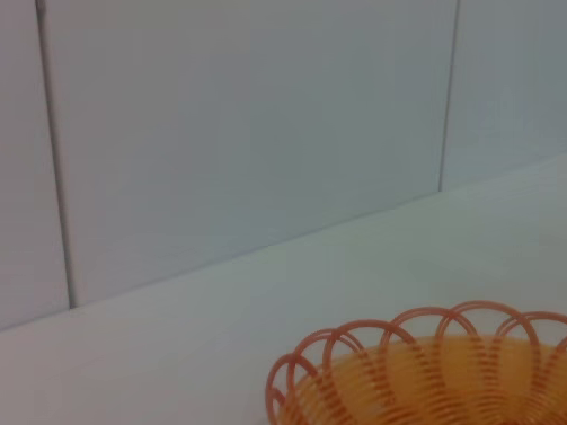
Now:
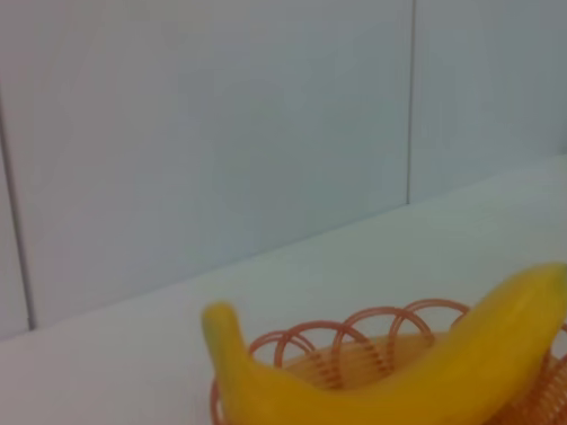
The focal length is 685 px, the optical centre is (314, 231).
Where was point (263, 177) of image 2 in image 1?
[301, 163]
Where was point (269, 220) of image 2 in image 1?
[305, 206]
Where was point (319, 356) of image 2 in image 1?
[366, 356]
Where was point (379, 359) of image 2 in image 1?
[425, 360]
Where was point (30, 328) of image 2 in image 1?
[71, 306]
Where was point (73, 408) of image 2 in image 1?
[118, 394]
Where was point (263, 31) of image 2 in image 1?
[309, 15]
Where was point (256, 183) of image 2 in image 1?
[294, 169]
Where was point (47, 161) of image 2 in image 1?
[94, 143]
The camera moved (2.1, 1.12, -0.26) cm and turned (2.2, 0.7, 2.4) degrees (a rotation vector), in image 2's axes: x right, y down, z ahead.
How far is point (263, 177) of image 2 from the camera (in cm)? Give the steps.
Match in image 1: (301, 163)
Lens distortion: small
Without the rotation = (301, 163) rotated by (-2.2, -0.7, -2.4) degrees = (290, 190)
Parallax in x = 290 - 263 = 27 px
Pixels from centre = 290 - 314 = -24 px
Depth = (focal length * move right - pixels from centre * move ahead) / parallax = (685 * 2.1 - (-24) * (-0.26)) / 27 = (1438.5 - 6.24) / 27 = 1432.26 / 27 = 53.0 cm
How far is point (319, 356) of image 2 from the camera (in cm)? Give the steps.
Match in image 1: (366, 356)
Lens distortion: small
Without the rotation = (366, 356) rotated by (-2.2, -0.7, -2.4) degrees = (364, 381)
Parallax in x = 364 - 319 = 45 px
Pixels from centre = 364 - 314 = 50 px
Depth = (focal length * move right - pixels from centre * move ahead) / parallax = (685 * 2.1 - 50 * (-0.26)) / 45 = (1438.5 - (-13)) / 45 = 1451.5 / 45 = 32.3 cm
